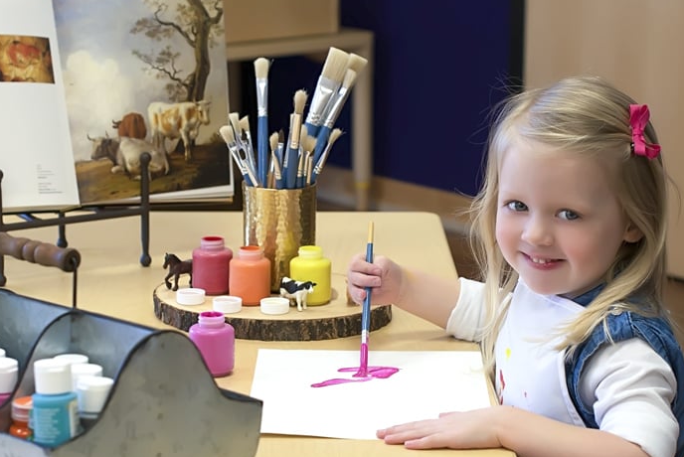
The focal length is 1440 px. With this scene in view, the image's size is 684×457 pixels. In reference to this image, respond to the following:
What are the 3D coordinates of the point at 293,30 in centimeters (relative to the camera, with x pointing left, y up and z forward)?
(16, 66, 484)

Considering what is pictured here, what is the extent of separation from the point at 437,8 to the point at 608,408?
376 cm

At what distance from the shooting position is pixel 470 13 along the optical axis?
15.8ft

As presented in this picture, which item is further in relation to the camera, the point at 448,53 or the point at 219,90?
the point at 448,53

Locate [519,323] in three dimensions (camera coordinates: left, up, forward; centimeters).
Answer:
(-18, -10, 144)

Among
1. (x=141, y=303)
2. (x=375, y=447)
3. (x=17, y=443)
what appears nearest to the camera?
(x=17, y=443)

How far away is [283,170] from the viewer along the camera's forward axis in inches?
63.5

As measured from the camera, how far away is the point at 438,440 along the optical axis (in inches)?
47.8

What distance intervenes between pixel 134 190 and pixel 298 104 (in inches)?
13.3

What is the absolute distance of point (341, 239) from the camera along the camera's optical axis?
195 centimetres

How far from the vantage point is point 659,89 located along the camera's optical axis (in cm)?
419

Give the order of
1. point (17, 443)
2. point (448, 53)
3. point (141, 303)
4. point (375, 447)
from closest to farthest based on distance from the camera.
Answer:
point (17, 443) → point (375, 447) → point (141, 303) → point (448, 53)

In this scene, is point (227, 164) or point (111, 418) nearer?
point (111, 418)

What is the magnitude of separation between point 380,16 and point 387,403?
3.95m

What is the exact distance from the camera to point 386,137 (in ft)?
17.1

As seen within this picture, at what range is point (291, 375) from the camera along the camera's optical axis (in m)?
1.39

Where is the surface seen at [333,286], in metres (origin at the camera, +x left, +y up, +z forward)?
(0.01, -0.07, 1.64)

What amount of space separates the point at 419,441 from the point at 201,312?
361 millimetres

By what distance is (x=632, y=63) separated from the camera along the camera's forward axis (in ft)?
14.0

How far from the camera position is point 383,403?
1.31 m

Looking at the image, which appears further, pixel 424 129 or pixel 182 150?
pixel 424 129

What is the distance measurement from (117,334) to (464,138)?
12.8ft

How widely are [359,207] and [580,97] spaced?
12.3 ft
